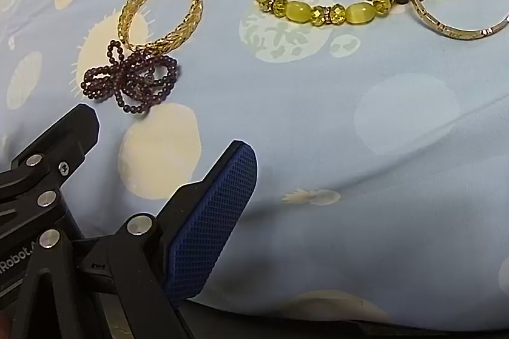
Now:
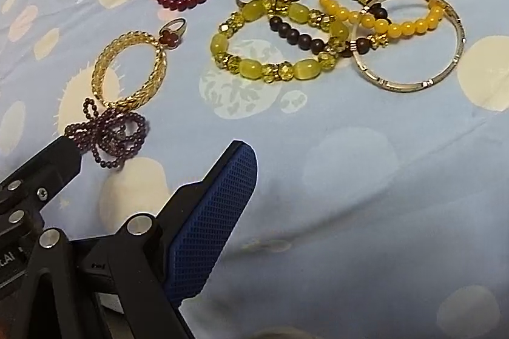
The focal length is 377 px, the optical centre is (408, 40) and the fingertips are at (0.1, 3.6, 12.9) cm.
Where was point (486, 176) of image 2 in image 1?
out of view
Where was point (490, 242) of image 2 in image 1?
out of view
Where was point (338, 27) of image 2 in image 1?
out of view
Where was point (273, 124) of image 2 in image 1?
[322, 68]
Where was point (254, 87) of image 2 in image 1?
[301, 30]
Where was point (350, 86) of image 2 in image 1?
[406, 32]
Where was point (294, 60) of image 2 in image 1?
[346, 4]
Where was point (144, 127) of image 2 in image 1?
[174, 70]
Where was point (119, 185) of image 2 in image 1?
[143, 134]
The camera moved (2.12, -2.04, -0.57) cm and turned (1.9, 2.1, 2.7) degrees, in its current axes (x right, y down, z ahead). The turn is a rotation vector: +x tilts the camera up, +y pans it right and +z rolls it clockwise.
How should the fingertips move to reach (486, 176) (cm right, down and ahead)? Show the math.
Match in image 1: out of view, so can't triangulate
Estimated depth ≈ 15.3 cm
Right of the camera ≈ 3.4 cm
Down from the camera ≈ 5.9 cm
Offset = (right, down, depth) − fingertips = (3.4, 5.9, 15.3) − (0.1, 3.6, 12.9) = (3.3, 2.3, 2.4) cm
Would closing now pinch that exact spot? no
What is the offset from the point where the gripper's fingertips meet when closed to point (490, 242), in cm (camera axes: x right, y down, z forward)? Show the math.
Match in image 1: out of view, so can't triangulate
Estimated depth ≈ 13.5 cm
Right of the camera ≈ 3.3 cm
Down from the camera ≈ 8.2 cm
Offset = (right, down, depth) − fingertips = (3.3, 8.2, 13.5) − (0.1, 3.6, 12.9) = (3.2, 4.6, 0.6) cm
Would closing now pinch that exact spot? no
